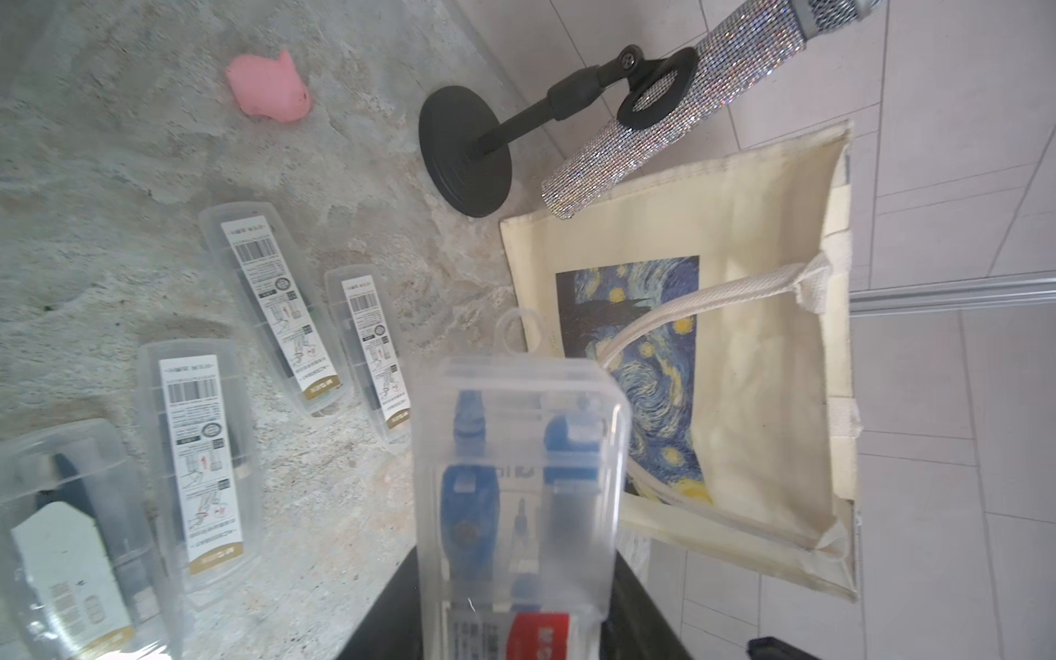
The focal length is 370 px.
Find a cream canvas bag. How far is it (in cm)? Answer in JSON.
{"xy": [738, 282], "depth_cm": 23.4}
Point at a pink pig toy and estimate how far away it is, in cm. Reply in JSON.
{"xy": [269, 88], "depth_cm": 22.7}
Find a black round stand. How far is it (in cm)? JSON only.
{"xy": [471, 177], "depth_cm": 35.7}
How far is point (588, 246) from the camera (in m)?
0.348
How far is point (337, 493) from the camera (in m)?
0.269
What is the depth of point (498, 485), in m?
0.068
